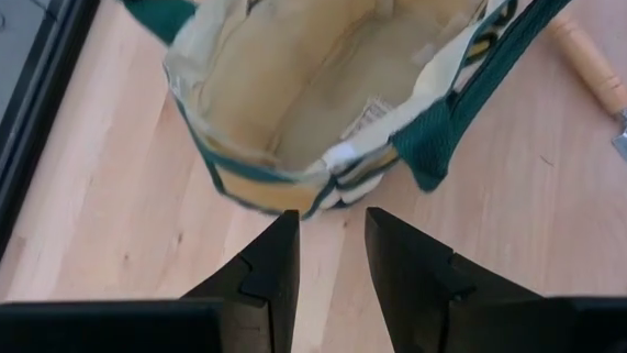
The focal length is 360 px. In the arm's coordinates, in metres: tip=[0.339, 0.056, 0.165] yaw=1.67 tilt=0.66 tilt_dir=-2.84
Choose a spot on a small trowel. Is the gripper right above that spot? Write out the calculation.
Small trowel: pixel (614, 95)
Going straight down, the gripper lands at: (346, 247)
Offset right in the image ≈ 0.193 m
Offset up in the image ≈ 0.100 m
Image right, in the arm's axes = (cos(yaw), sin(yaw)) = (cos(1.67), sin(1.67)) = (-0.099, 0.995)
Image up, in the arm's axes = (-sin(yaw), cos(yaw)) = (-0.995, -0.099)
Move = offset right * image right + offset up * image up = 0.193 * (-0.099, 0.995) + 0.100 * (-0.995, -0.099) = (-0.119, 0.182) m
Goal = tip + move = (0.339, 0.056) + (-0.119, 0.182) = (0.220, 0.238) m
Distance to move = sqrt((-0.119)^2 + 0.182^2) = 0.217 m
Lined up (within 0.02 m)? 0.217 >= 0.02, so no
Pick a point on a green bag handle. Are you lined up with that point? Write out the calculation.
Green bag handle: pixel (426, 140)
Going straight down, the gripper lands at: (346, 247)
Offset right in the image ≈ 0.038 m
Offset up in the image ≈ 0.035 m
Image right, in the arm's axes = (cos(yaw), sin(yaw)) = (cos(1.67), sin(1.67)) = (-0.099, 0.995)
Image up, in the arm's axes = (-sin(yaw), cos(yaw)) = (-0.995, -0.099)
Move = offset right * image right + offset up * image up = 0.038 * (-0.099, 0.995) + 0.035 * (-0.995, -0.099) = (-0.039, 0.034) m
Goal = tip + move = (0.339, 0.056) + (-0.039, 0.034) = (0.300, 0.090) m
Distance to move = sqrt((-0.039)^2 + 0.034^2) = 0.052 m
Lined up (within 0.02 m)? 0.052 >= 0.02, so no
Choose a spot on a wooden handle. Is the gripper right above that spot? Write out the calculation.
Wooden handle: pixel (592, 65)
Going straight down, the gripper lands at: (346, 247)
Offset right in the image ≈ 0.181 m
Offset up in the image ≈ 0.123 m
Image right, in the arm's axes = (cos(yaw), sin(yaw)) = (cos(1.67), sin(1.67)) = (-0.099, 0.995)
Image up, in the arm's axes = (-sin(yaw), cos(yaw)) = (-0.995, -0.099)
Move = offset right * image right + offset up * image up = 0.181 * (-0.099, 0.995) + 0.123 * (-0.995, -0.099) = (-0.140, 0.168) m
Goal = tip + move = (0.339, 0.056) + (-0.140, 0.168) = (0.199, 0.224) m
Distance to move = sqrt((-0.140)^2 + 0.168^2) = 0.219 m
Lined up (within 0.02 m)? 0.219 >= 0.02, so no
